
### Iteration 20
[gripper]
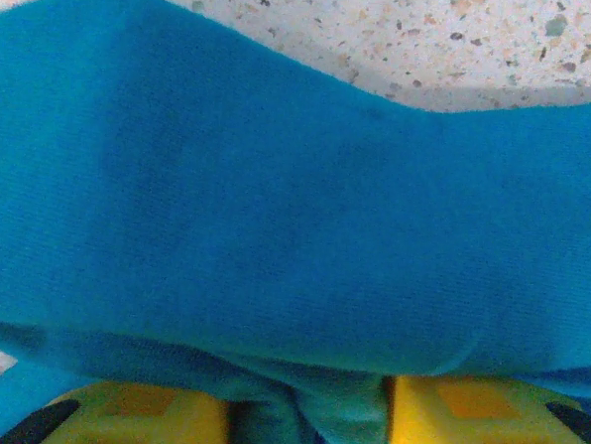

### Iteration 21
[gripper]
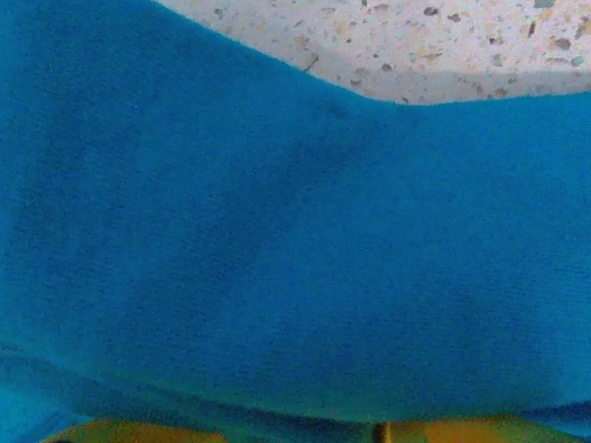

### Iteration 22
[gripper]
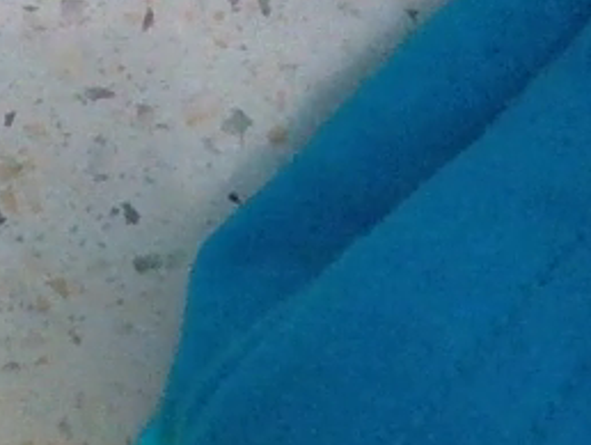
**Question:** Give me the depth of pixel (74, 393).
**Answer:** 96mm.

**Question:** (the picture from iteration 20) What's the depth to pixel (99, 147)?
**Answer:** 64mm.

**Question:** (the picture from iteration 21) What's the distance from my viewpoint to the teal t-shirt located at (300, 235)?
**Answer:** 78mm.

